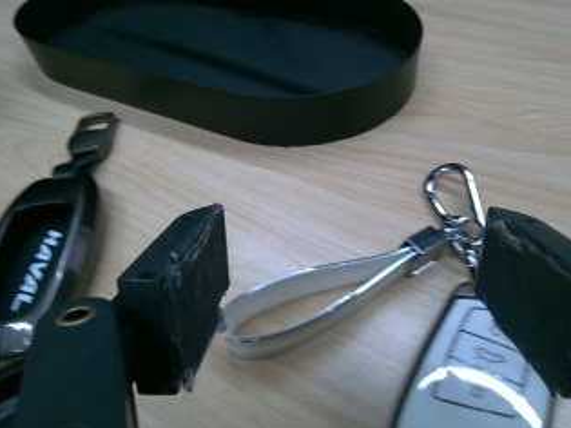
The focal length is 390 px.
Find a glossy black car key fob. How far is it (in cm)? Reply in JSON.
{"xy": [33, 272], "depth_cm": 15.0}
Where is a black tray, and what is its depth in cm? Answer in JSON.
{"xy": [280, 73], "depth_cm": 25.8}
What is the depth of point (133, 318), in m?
0.069
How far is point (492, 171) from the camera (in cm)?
19.4
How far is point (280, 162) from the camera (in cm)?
20.4
